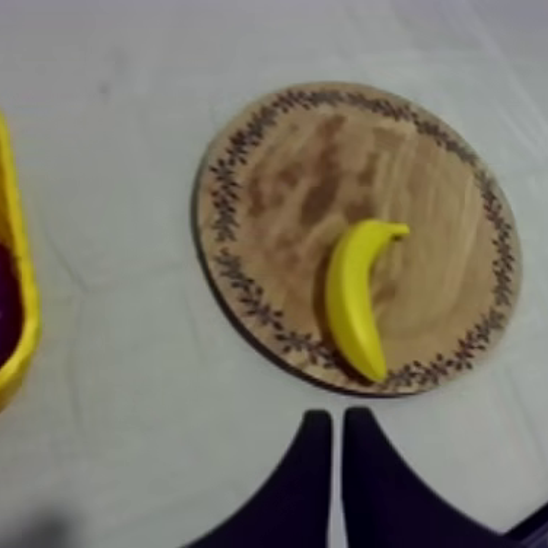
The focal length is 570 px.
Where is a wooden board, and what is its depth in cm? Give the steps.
Position in the image: (333, 155)
Edges: (236, 119), (477, 360)
Size in pixels = √((477 - 236)² + (360 - 119)²) = 341 px
Physical size ≈ 31.6 cm
Distance from the camera = focal length × physical size / size in pixels = 570 × 31.6 / 341 = 52.8 cm
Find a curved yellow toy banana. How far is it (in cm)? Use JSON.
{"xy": [368, 236], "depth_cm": 48.4}
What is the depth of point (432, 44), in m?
0.662
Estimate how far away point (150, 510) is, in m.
0.369
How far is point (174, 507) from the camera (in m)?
0.375
